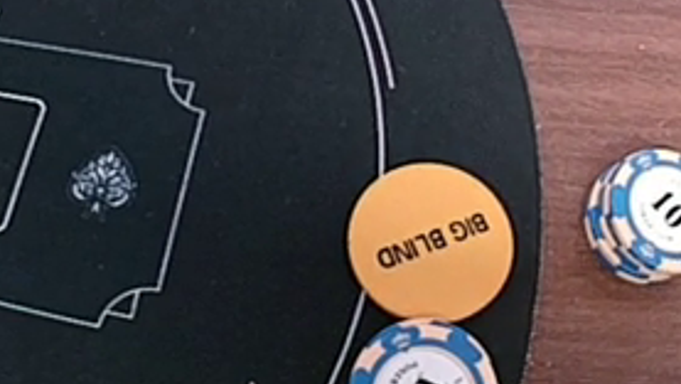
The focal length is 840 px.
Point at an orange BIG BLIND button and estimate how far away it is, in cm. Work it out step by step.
Position in the image: (426, 227)
Opposite edges: (350, 233), (512, 248)
Apparent span = sqrt((512 - 350)**2 + (248 - 233)**2) = 163 px
Physical span ~ 4.8 cm
Distance from the camera = focal length * physical span / apparent span = 840 * 4.8 / 163 = 24.7 cm
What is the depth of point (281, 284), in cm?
23.2
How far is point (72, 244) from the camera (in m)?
0.238
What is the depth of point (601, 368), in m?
0.222
